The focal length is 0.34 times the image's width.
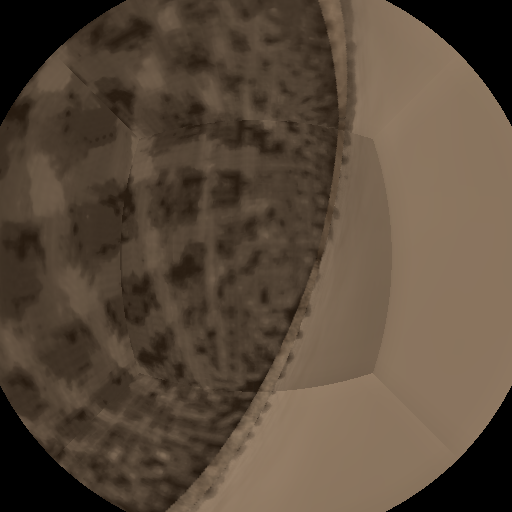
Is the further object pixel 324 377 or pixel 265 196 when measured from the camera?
pixel 265 196

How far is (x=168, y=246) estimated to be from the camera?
0.298 ft

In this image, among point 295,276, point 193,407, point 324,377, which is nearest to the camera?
point 324,377

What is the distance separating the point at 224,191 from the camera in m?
0.124

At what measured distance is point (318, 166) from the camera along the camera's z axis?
55.8 centimetres

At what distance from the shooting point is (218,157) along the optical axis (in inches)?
4.12

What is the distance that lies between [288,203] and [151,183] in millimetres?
262

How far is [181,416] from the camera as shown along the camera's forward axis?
5.41 inches

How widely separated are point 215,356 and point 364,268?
0.199 meters

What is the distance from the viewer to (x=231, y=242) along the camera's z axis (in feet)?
0.513

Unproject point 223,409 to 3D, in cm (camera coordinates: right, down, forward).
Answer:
(-8.2, 38.6, 30.8)

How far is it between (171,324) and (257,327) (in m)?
0.267

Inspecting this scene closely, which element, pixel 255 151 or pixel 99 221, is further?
pixel 255 151

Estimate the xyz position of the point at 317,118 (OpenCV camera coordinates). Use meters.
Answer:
(0.180, -0.403, 0.371)

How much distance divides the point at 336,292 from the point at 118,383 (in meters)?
0.174

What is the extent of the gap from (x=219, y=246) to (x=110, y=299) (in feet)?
0.307

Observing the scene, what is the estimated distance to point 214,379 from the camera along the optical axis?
0.206 metres

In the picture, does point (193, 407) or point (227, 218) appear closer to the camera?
point (227, 218)

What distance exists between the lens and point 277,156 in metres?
0.195

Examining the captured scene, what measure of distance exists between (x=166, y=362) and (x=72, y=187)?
0.433 feet

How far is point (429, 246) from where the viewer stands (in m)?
0.021

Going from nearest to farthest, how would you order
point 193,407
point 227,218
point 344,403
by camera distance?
point 344,403
point 227,218
point 193,407

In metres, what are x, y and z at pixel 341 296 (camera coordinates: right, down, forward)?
(0.056, 0.027, 0.102)
